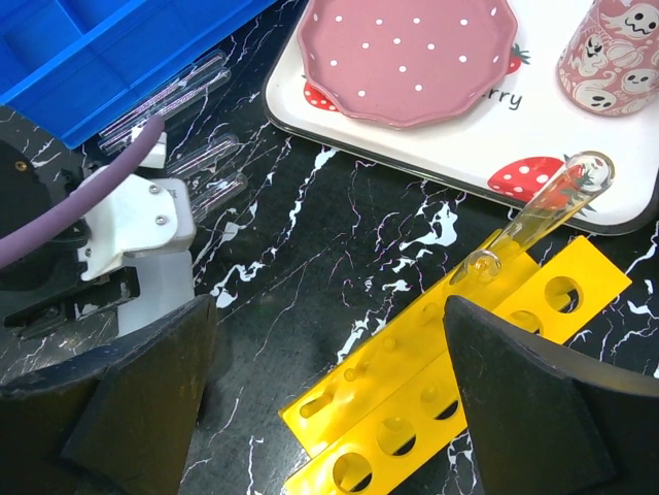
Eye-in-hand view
Q1. fingertips to the left of the blue bin at (80, 61)? Yes or no?
A1. no

Q2. quick one: does the blue bin at (80, 61) move right or left to get to the pink plate at (402, 64)?
A2. right

Q3. From the gripper, is the strawberry tray at (497, 152) toward the right or left edge of the image?
A3. right

Q4. Ignoring left and right, is the strawberry tray at (497, 152) up or down from the blue bin at (80, 61) in the picture?
A4. down

